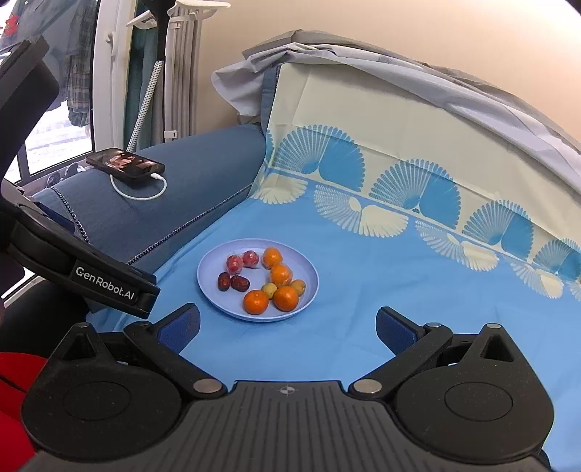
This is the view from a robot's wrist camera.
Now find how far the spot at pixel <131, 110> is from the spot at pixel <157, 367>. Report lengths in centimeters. 109.0 centimeters
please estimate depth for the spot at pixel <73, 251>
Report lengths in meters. 0.090 meters
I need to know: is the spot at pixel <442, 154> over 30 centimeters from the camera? yes
